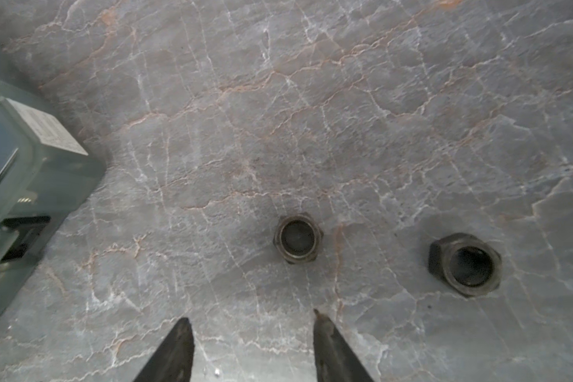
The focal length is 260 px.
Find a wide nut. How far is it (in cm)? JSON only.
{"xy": [464, 261], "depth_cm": 10.6}
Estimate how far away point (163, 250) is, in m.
0.14
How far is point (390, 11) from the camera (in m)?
0.13
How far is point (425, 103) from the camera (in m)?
0.12
